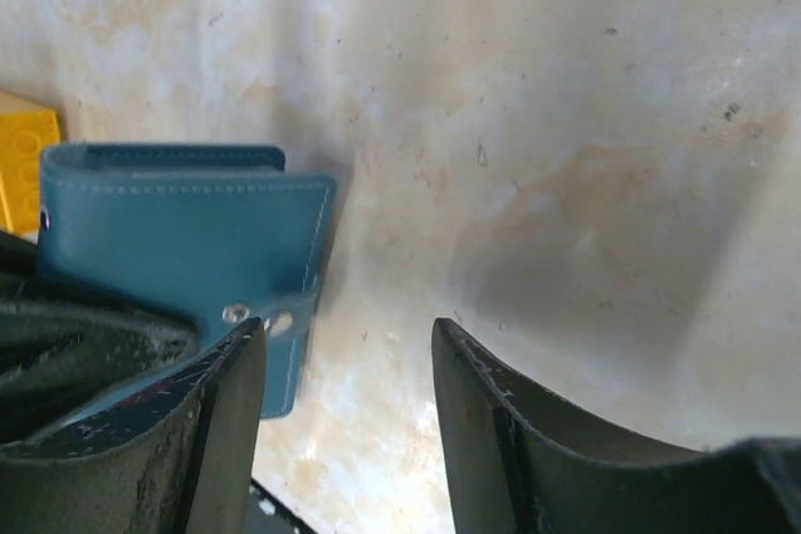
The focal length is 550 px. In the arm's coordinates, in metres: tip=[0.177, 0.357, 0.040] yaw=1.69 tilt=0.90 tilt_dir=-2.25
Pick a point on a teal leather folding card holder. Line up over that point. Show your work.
Teal leather folding card holder: pixel (184, 226)
Spot straight below the gripper: (407, 301)
Gap right in the image: about -0.039 m
Gap up in the image: about 0.026 m
Image right, in the arm's axes = (cos(yaw), sin(yaw)) = (cos(1.69), sin(1.69)) = (-0.119, 0.993)
Image up, in the arm's axes = (-sin(yaw), cos(yaw)) = (-0.993, -0.119)
Move = gap right * image right + gap up * image up = -0.039 * (-0.119, 0.993) + 0.026 * (-0.993, -0.119) = (-0.021, -0.042) m
New position = tip + move = (0.177, 0.357) + (-0.021, -0.042) = (0.156, 0.315) m
Distance to move = sqrt((-0.021)^2 + (-0.042)^2) = 0.047 m
Already lined up (within 0.02 m)? 0.047 >= 0.02, so no
